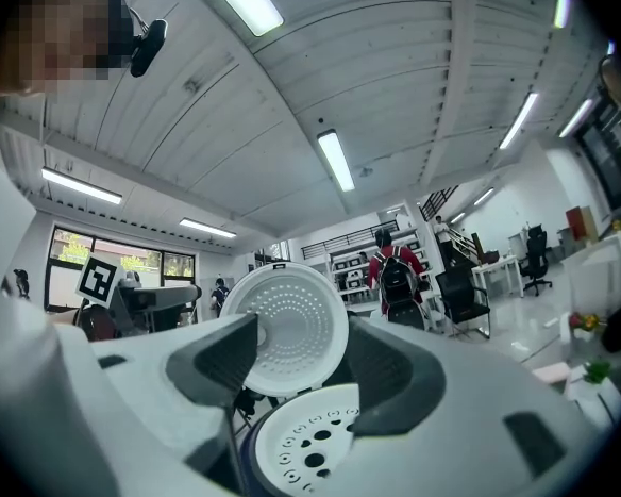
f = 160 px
how far apart pixel (251, 205) and pixel (287, 201)
a: 1.4 m
b: 0.7 m
c: 2.8 m

b

how far apart pixel (432, 183) and pixel (180, 119)
a: 1.8 m
b: 7.0 m
c: 2.8 m
d: 4.5 m

d

how far apart pixel (271, 184) and pixel (207, 264)
a: 1.8 m
b: 1.0 m
c: 5.7 m
d: 3.2 m

d

What's the distance from my viewpoint to pixel (287, 201)?
a: 21.8 m
b: 5.8 m
c: 11.2 m
d: 3.0 m

d

For pixel (207, 264) and pixel (432, 183), how much farther from the camera is the first?
a: 0.7 m
b: 0.5 m
c: 1.1 m

c

What is the distance between the camera and pixel (359, 151)?
a: 2.0 m
b: 3.8 m
c: 7.3 m
d: 13.7 m

a

Along the viewing direction, how far away is pixel (271, 184)?
a: 1.6 m
b: 2.4 m
c: 3.6 m

b

So how far away from us is pixel (251, 205) in this picture?
a: 2.0 m
b: 2.9 m

b

